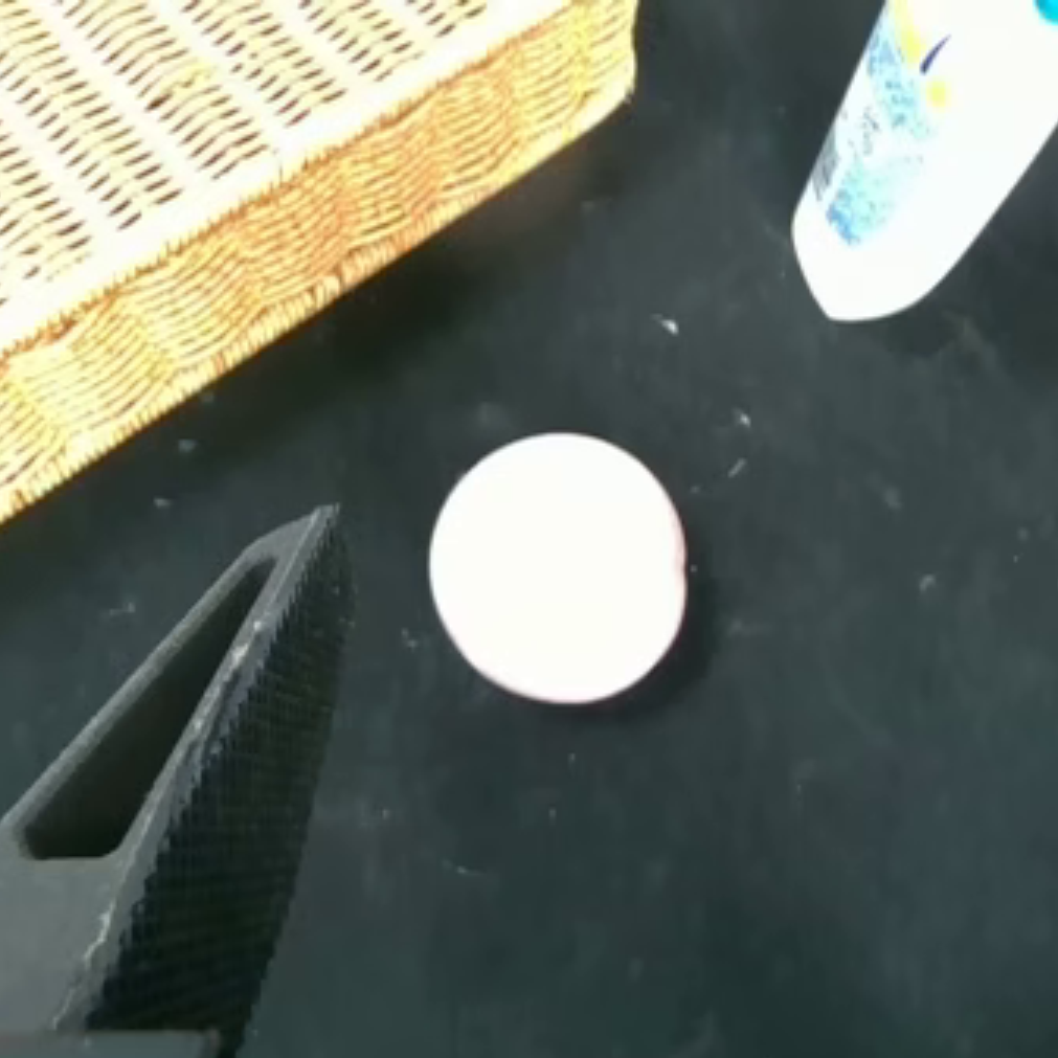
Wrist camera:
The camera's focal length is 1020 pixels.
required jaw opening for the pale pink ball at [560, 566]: 6.4cm
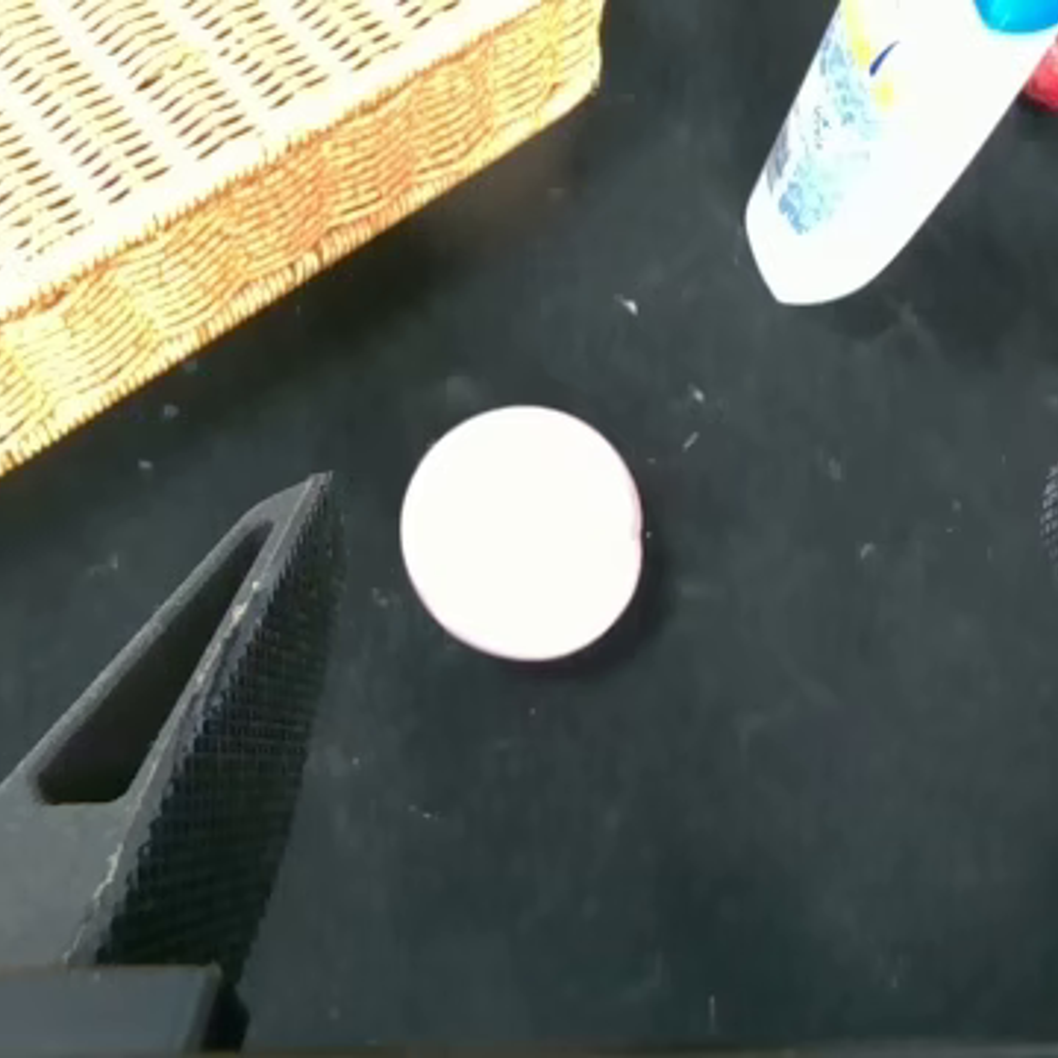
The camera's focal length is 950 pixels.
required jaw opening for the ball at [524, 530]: 6.5cm
